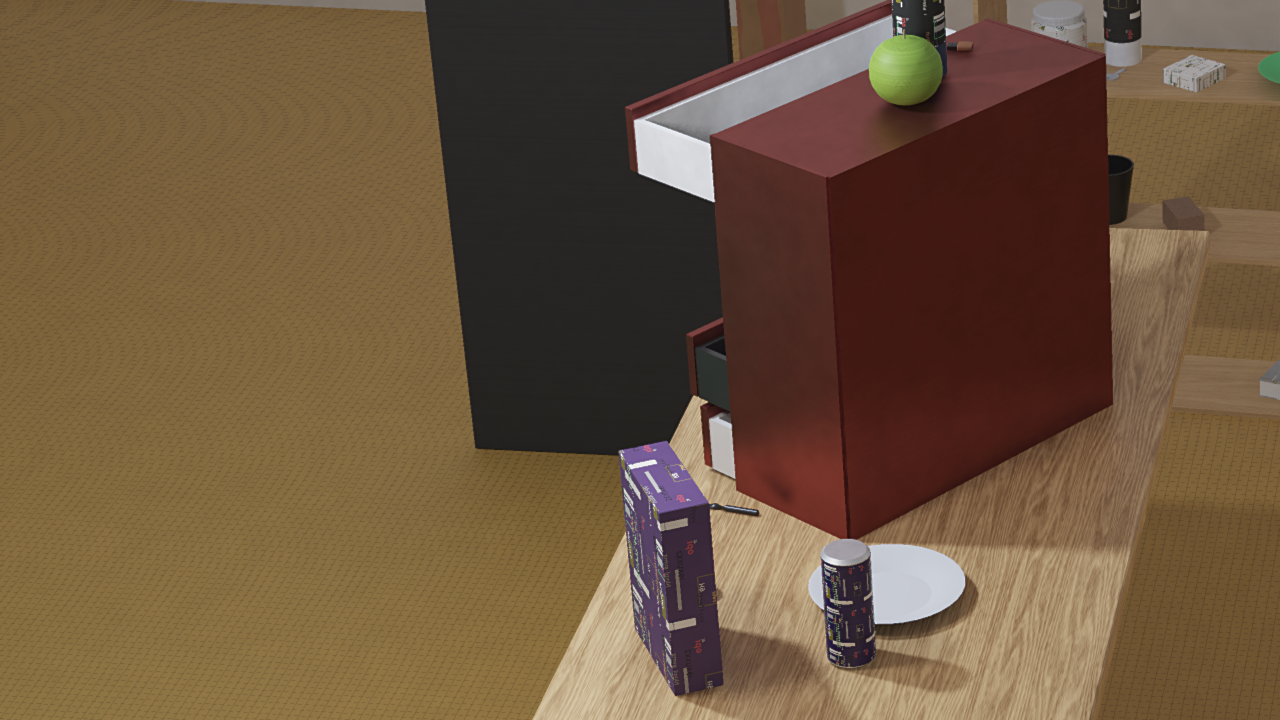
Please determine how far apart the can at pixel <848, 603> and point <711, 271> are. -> 193 cm
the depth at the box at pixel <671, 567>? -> 365 cm
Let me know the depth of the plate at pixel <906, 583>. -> 388 cm
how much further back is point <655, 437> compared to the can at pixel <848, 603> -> 205 cm
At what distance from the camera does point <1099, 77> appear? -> 403 cm
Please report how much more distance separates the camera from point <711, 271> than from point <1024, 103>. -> 162 cm
